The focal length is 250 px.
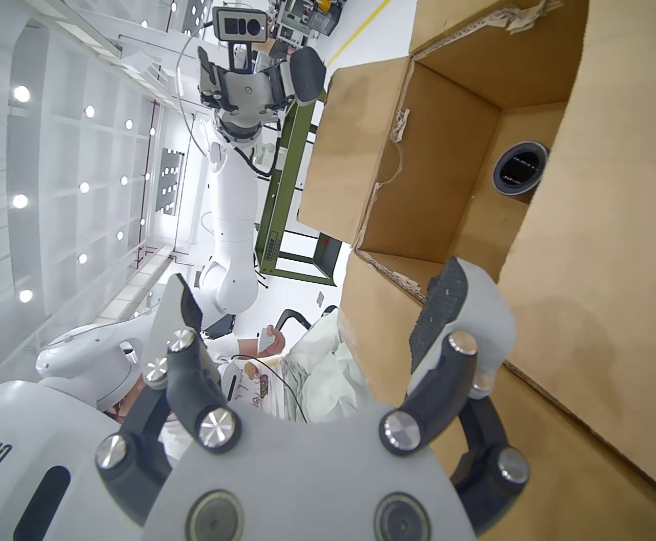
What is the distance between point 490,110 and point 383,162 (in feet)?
0.56

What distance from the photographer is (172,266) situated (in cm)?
633.7

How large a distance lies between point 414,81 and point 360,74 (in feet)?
0.23

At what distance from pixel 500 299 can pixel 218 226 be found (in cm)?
44.8

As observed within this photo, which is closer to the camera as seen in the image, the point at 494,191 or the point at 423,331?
the point at 423,331

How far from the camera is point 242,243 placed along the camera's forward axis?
0.47 meters

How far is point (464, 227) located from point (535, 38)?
0.22 metres

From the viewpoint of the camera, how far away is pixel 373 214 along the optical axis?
0.30 m

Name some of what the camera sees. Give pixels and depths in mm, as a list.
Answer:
- larger cylinder (520, 169): 224 mm

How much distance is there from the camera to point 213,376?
76 mm

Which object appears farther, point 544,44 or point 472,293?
point 544,44

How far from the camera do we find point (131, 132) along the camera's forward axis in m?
5.39

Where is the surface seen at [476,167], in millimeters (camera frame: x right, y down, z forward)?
(216, -128, 321)

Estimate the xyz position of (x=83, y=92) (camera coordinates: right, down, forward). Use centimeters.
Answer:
(-421.0, -301.0, 398.4)

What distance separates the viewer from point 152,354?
0.267ft

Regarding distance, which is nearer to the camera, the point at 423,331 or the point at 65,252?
the point at 423,331

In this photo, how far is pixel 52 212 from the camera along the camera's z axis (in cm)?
400.4

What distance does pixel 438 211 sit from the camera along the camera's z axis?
1.068ft
